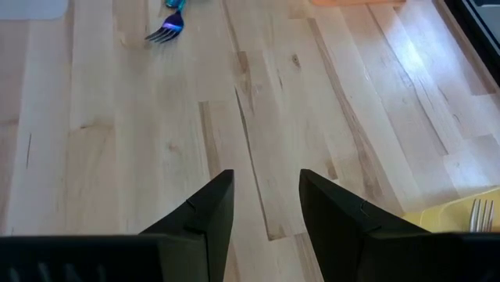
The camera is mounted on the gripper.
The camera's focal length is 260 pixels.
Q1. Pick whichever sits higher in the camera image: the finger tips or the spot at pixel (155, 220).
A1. The finger tips

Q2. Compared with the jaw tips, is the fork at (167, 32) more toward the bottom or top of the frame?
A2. Top

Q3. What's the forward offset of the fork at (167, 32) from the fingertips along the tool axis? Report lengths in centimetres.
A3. Approximately 24.3 cm

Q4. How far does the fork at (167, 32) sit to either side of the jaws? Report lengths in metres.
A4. Left by 0.112 m

